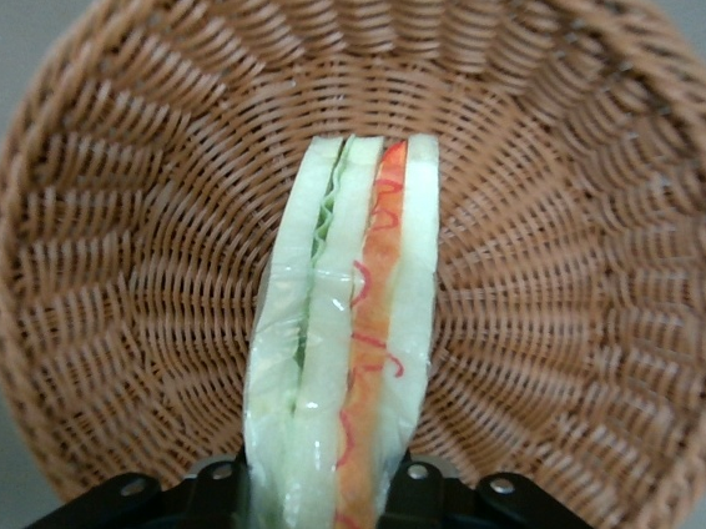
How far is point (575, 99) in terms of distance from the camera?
180mm

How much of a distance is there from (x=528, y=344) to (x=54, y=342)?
206 millimetres

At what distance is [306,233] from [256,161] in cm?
7.5

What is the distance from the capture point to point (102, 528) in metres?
0.098

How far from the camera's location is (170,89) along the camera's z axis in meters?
0.193

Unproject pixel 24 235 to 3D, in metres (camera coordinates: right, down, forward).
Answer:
(-0.125, -0.011, 0.188)

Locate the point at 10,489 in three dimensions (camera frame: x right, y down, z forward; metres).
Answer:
(-0.187, 0.123, 0.266)

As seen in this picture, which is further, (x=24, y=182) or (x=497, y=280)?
(x=497, y=280)

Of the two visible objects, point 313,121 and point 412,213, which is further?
point 313,121

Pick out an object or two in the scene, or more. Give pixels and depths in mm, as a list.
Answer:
- sandwich (347, 346): 135 mm

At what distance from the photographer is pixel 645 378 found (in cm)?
19.6

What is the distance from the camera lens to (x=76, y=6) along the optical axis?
21.8 cm

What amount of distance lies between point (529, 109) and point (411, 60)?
0.173 ft

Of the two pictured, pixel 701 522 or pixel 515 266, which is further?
pixel 701 522

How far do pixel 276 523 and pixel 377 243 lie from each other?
0.267 ft

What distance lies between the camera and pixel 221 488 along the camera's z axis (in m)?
0.110

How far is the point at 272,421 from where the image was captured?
12.6 cm

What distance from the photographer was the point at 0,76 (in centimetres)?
22.6
